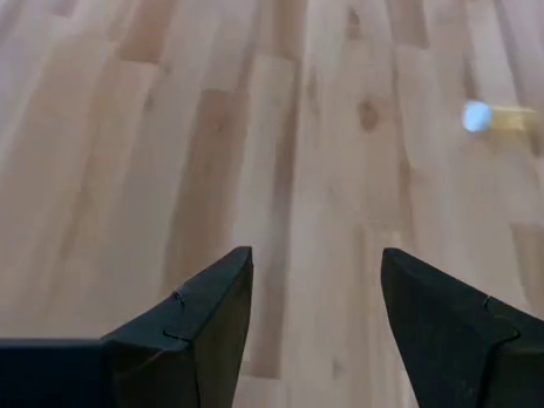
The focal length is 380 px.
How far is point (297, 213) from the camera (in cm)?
29.3
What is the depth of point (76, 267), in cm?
25.6
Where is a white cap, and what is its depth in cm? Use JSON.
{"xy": [478, 114], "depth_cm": 34.1}
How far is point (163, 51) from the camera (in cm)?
34.6
